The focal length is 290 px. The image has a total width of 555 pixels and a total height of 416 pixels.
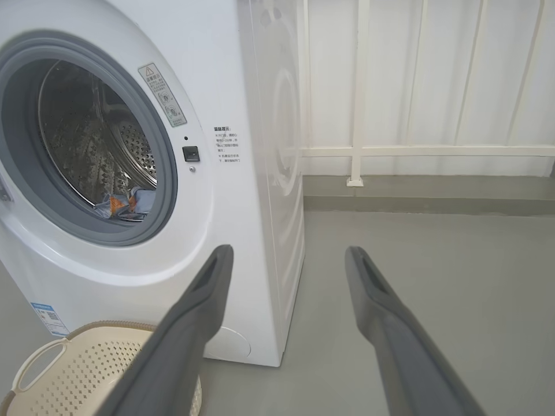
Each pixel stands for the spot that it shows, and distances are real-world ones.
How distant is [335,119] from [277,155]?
0.679 m

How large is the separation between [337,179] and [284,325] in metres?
0.748

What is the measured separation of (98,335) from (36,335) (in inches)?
12.44

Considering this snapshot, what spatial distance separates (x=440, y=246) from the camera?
876 millimetres

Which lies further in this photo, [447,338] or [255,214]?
[447,338]

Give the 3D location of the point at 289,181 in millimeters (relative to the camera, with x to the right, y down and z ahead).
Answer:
(20, -53, 568)

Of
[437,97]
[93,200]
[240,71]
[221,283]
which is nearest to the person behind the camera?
[221,283]

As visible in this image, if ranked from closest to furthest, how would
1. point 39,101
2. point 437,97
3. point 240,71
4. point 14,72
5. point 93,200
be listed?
point 240,71
point 14,72
point 39,101
point 93,200
point 437,97

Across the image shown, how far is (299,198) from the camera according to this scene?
0.697 meters

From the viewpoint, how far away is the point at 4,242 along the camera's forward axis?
54.2cm

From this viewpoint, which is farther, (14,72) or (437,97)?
(437,97)

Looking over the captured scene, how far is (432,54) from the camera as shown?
0.951 metres

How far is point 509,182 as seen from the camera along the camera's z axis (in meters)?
1.093

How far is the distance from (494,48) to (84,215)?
50.78 inches

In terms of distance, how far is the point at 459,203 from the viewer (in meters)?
1.019

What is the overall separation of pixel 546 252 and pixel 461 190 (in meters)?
0.339

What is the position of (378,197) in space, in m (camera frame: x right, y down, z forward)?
(0.376, -0.039, 1.069)

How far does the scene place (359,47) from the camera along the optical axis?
91.2cm

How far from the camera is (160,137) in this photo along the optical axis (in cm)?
38.6

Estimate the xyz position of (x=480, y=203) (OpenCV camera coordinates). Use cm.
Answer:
(72.8, -1.5, 100.6)

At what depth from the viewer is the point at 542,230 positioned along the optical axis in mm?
891

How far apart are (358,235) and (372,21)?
2.354 ft

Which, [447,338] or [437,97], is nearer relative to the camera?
[447,338]
